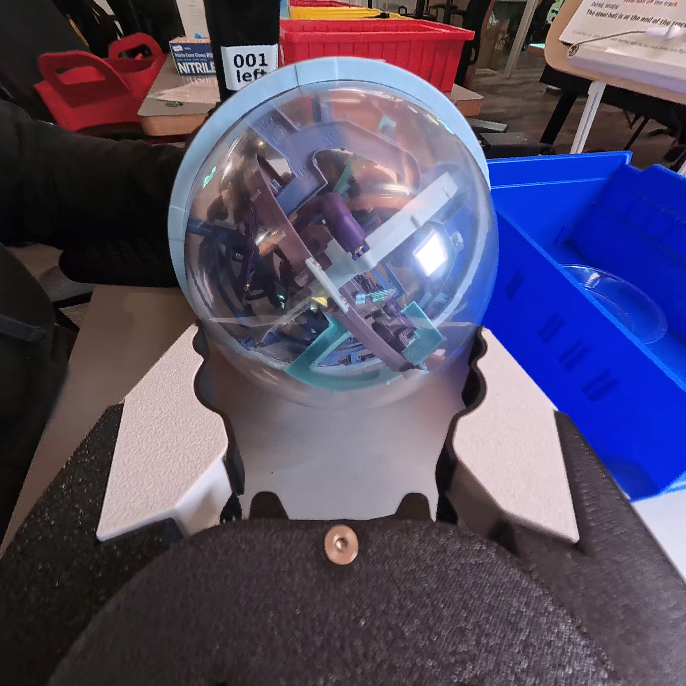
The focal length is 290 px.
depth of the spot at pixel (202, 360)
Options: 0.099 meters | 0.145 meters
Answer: 0.099 meters
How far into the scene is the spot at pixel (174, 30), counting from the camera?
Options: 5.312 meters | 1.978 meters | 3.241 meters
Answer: 1.978 meters
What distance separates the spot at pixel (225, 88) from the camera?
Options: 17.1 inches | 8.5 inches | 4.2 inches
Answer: 8.5 inches
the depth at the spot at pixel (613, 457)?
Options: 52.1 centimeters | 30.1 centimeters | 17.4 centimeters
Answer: 17.4 centimeters
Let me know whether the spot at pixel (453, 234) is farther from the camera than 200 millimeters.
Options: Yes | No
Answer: No
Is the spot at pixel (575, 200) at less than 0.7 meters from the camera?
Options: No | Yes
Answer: Yes
